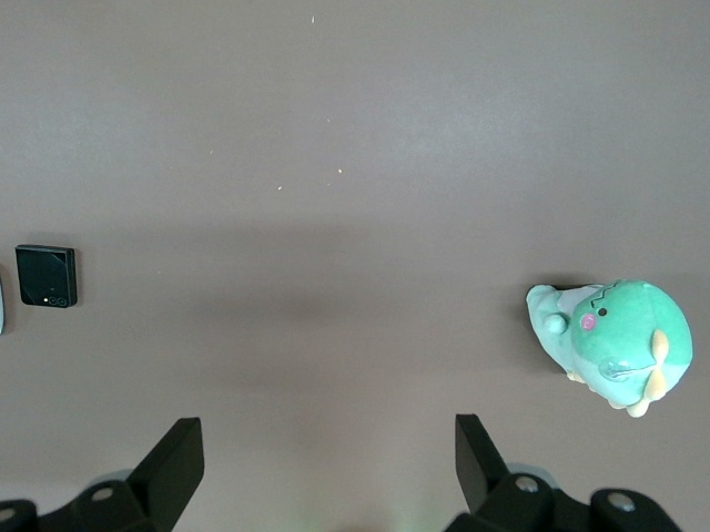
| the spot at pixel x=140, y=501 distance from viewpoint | 11.1 cm |
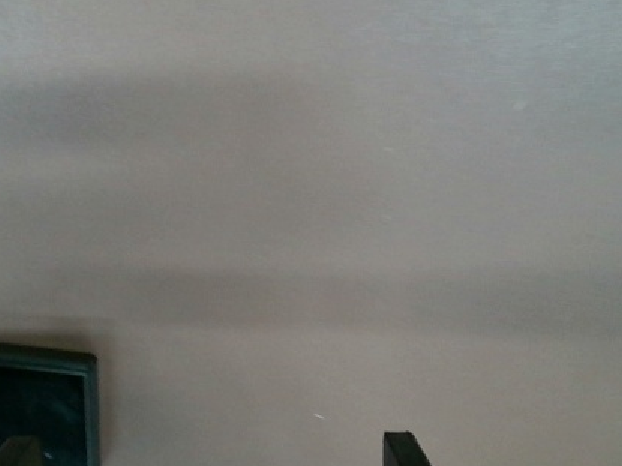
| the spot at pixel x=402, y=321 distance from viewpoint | 29.3 cm |
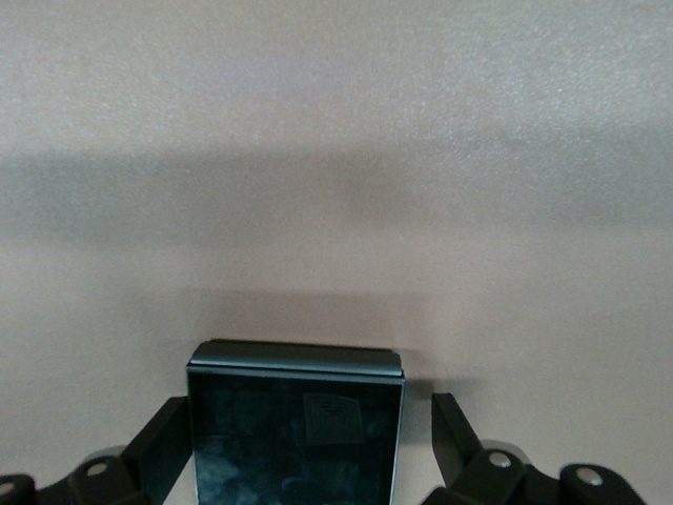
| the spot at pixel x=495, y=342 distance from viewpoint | 14.4 cm |
